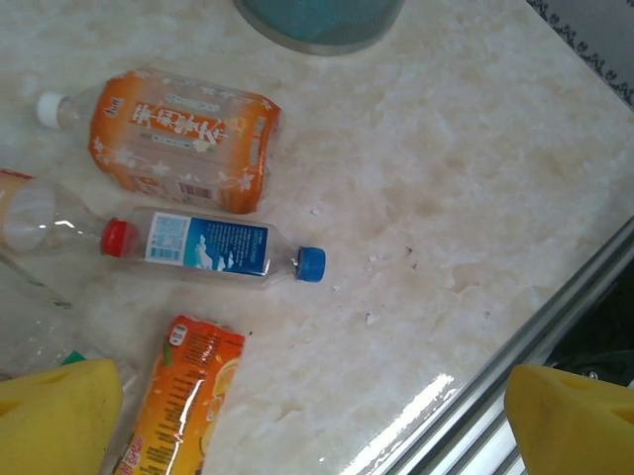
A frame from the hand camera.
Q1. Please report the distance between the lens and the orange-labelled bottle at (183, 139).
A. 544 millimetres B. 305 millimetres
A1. B

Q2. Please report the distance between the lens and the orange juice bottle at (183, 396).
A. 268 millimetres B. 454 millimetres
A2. A

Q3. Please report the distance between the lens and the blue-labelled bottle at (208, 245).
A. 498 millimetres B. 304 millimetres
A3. B

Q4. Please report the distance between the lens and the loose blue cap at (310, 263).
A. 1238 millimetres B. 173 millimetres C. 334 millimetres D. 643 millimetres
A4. C

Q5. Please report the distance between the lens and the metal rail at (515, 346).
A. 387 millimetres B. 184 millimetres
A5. A

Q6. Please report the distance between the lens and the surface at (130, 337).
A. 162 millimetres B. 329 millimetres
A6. B

